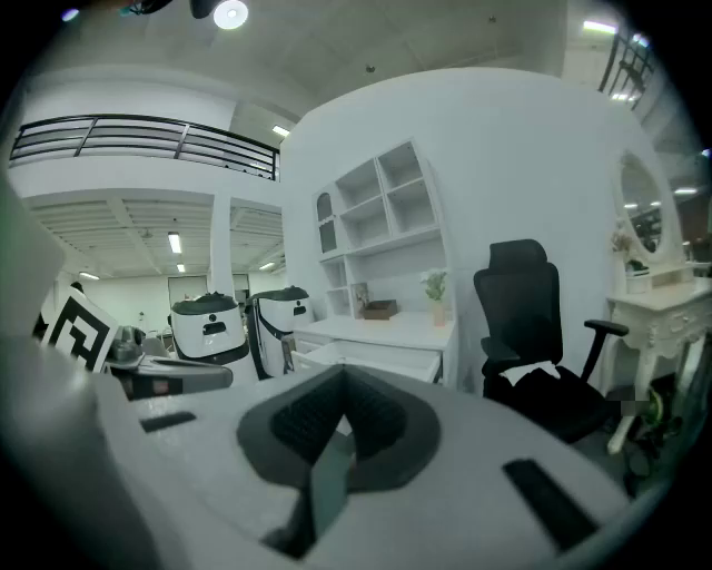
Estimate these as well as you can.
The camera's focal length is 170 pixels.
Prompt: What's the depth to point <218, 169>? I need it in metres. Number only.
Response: 1.56

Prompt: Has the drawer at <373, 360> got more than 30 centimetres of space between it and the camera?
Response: Yes

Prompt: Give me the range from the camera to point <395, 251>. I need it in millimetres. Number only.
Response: 1257

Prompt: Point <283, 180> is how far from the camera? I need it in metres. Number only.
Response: 2.26

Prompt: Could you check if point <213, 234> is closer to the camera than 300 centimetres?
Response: Yes

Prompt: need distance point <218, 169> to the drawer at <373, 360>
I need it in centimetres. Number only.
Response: 265

